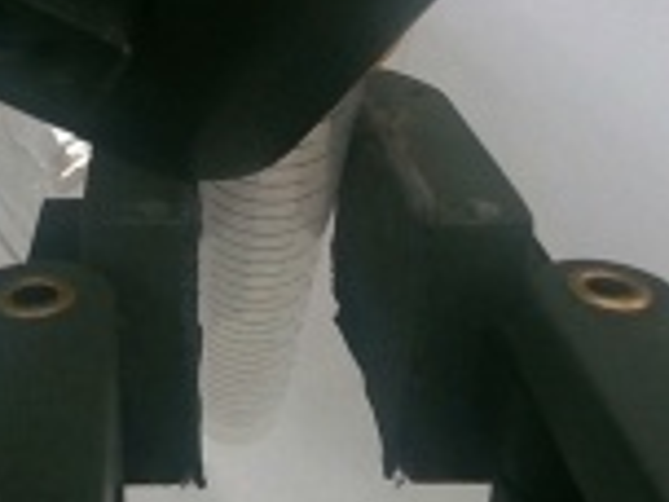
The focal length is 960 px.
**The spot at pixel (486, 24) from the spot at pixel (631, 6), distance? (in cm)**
4.2

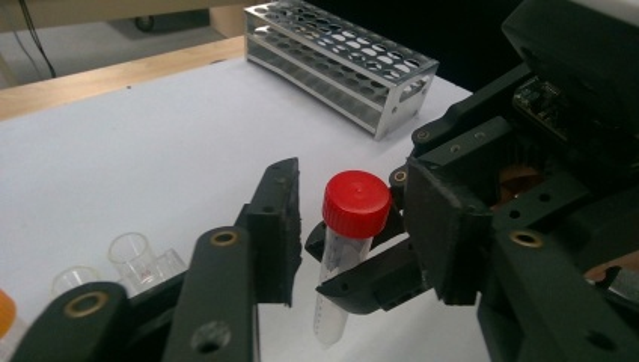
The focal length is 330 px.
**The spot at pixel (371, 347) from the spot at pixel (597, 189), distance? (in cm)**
16.8

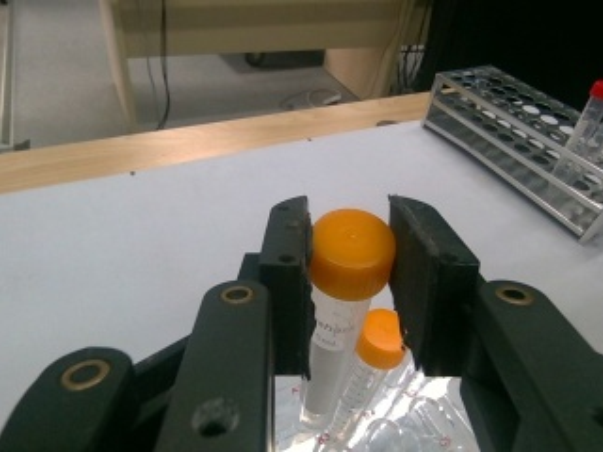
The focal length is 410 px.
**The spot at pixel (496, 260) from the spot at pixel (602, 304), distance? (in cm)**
9.1

